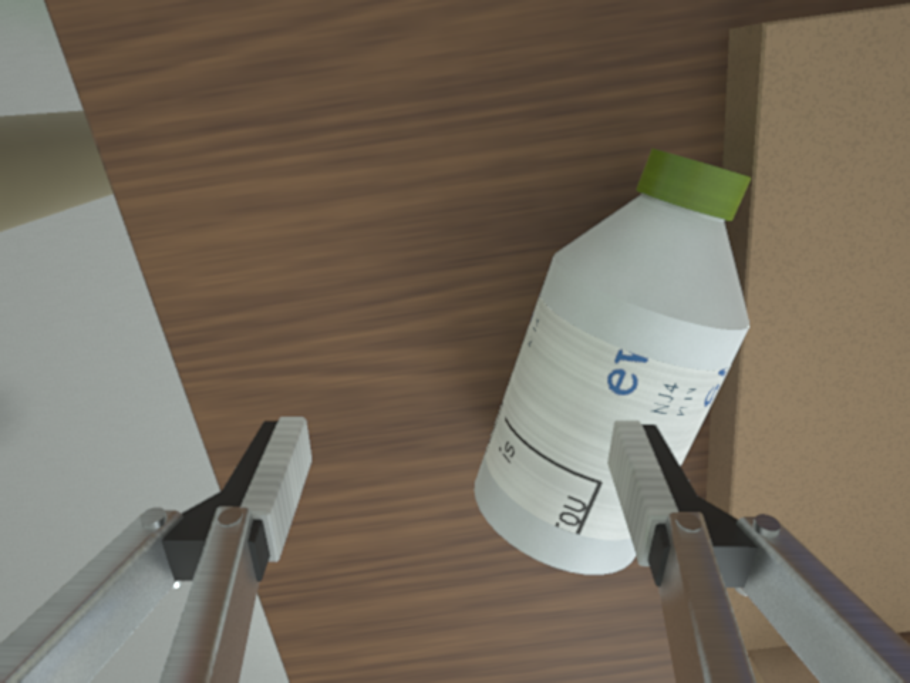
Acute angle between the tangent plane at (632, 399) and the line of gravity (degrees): 81 degrees
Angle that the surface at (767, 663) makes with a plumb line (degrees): 0 degrees
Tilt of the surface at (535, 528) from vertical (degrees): 60 degrees
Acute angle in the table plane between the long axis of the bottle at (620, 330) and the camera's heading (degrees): 21 degrees
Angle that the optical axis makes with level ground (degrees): 67 degrees
